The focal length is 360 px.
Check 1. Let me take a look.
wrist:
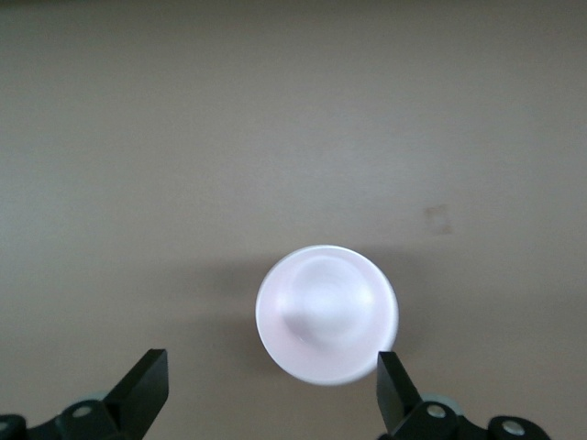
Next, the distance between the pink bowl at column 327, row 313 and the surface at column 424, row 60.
0.260 meters
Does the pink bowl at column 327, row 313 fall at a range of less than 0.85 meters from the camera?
Yes
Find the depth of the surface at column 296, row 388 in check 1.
0.354 meters
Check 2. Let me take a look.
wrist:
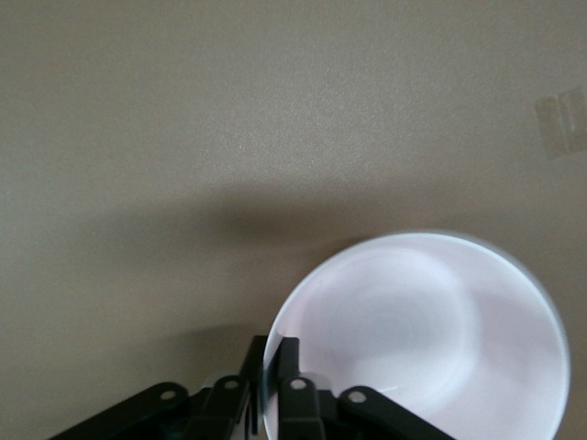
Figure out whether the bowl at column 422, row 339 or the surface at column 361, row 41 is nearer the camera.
The surface at column 361, row 41
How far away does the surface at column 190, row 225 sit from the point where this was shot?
0.163 meters
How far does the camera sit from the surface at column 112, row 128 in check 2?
0.156 meters
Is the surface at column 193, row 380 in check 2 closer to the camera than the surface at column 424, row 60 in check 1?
Yes
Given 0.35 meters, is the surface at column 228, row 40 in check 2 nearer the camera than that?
Yes
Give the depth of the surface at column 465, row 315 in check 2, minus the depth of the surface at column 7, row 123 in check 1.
-0.191 meters
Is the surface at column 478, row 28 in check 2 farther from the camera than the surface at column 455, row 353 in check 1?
No
